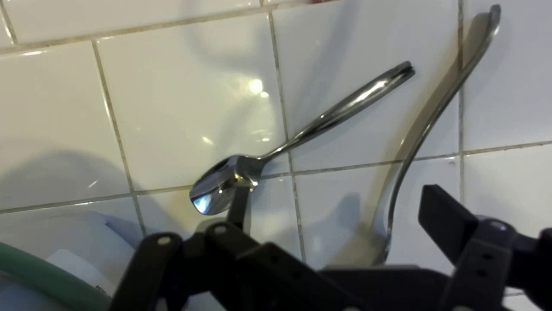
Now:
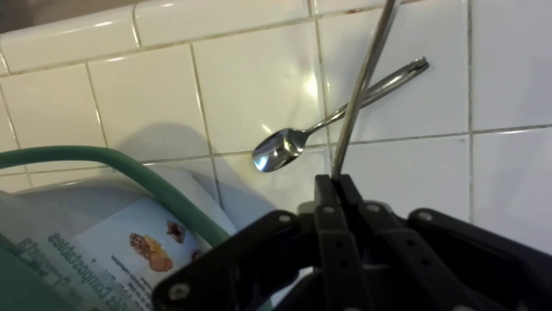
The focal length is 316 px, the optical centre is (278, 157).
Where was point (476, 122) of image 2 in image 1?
[468, 141]
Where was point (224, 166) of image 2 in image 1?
[153, 206]
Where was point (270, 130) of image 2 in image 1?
[215, 157]
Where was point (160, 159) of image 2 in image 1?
[58, 202]
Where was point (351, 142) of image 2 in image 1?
[319, 170]
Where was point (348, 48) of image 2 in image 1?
[313, 48]
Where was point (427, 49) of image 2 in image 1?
[408, 51]
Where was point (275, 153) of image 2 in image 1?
[220, 191]
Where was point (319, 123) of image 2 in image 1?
[279, 148]
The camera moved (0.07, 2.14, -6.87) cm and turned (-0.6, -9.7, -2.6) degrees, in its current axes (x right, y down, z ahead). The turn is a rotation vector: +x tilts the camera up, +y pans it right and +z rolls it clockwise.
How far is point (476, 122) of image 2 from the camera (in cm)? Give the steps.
Match in image 1: (468, 141)
Lens distortion: small
Corrected for the turn = (468, 141) rotated by (0.6, 9.7, 2.6) degrees = (551, 146)
Shift in x = 551 − 476 = 75 px
Pixels from centre = 551 − 278 = 273 px
Depth = (focal length × move right − pixels from centre × move ahead) / shift = (316 × 0.07 − 273 × (-6.87)) / 75 = (22.12 − (-1875.51)) / 75 = 1897.63 / 75 = 25.3 cm
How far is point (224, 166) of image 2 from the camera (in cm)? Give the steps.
Match in image 1: (153, 206)
Lens distortion: small
Corrected for the turn = (153, 206) rotated by (0.6, 9.7, 2.6) degrees = (210, 196)
Shift in y = 196 − 166 = 30 px
Pixels from centre = 196 − 157 = 39 px
Depth = (focal length × move down − pixels from centre × move ahead) / shift = (316 × 2.14 − 39 × (-6.87)) / 30 = (676.24 − (-267.93)) / 30 = 944.17 / 30 = 31.5 cm
